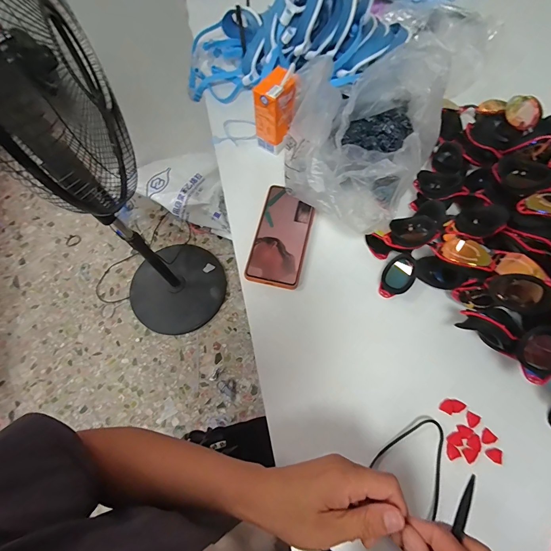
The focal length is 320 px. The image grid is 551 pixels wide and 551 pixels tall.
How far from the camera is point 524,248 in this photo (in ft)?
1.311

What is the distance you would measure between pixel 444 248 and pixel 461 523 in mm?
311

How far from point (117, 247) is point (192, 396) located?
0.723 m

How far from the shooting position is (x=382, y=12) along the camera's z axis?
27.33 inches

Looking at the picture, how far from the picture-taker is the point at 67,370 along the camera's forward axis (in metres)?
1.193

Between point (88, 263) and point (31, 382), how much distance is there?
0.498m

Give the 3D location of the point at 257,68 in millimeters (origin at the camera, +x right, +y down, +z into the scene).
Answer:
(-33, -376, 575)

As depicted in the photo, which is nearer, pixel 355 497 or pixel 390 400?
pixel 355 497

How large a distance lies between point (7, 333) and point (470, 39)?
67.92 inches

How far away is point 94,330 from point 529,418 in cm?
134.3

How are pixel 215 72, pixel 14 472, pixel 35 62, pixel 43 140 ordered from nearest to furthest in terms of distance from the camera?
pixel 14 472 → pixel 35 62 → pixel 43 140 → pixel 215 72

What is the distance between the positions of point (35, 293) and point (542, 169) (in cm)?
164.2

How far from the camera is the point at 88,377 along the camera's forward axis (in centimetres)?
118.6

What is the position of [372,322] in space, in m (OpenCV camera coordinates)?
(0.130, 0.063, 0.424)

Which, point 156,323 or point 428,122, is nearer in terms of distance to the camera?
point 428,122

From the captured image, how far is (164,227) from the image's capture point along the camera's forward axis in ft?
4.654

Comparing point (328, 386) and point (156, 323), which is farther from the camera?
point (156, 323)

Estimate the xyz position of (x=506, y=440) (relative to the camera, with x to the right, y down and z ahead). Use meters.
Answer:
(0.267, 0.191, 0.367)

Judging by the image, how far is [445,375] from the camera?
0.396 m

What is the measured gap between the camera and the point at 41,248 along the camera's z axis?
4.578 ft

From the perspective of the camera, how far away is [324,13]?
0.529 m

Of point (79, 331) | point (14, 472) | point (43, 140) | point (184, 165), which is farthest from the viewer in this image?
point (79, 331)

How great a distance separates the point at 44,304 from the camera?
1.302 meters
